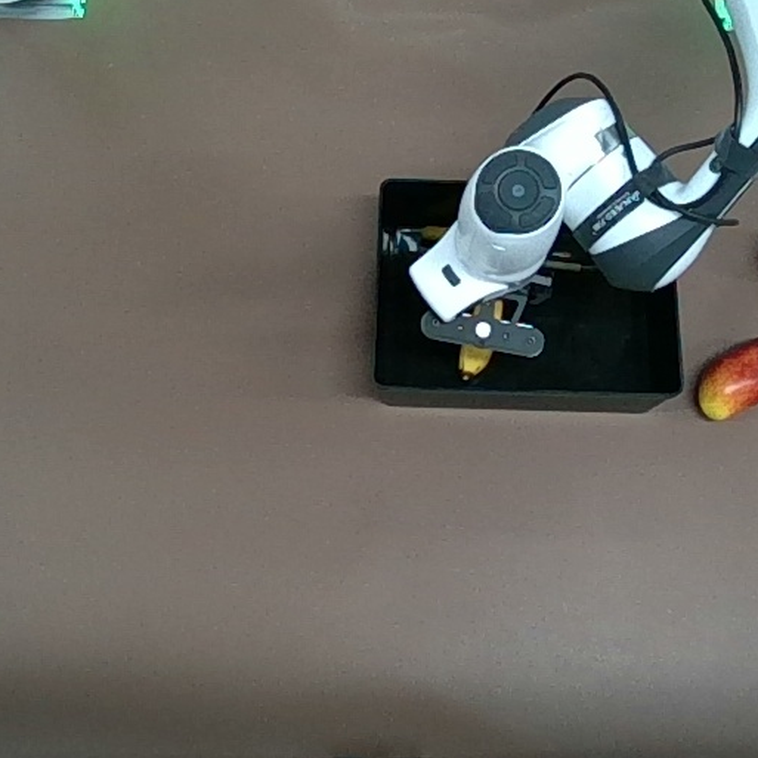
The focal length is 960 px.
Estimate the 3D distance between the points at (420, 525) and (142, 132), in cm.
59.7
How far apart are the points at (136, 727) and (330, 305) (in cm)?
49.8
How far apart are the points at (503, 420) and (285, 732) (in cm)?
40.1
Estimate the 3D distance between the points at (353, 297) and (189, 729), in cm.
50.1
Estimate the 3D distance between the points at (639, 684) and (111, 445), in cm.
62.3
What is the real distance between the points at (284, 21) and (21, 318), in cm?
50.3
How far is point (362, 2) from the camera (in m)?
1.256
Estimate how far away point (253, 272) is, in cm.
114.6
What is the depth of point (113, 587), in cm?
102.6
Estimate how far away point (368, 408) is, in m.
1.090
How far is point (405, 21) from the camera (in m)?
1.245
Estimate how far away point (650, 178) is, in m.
0.800
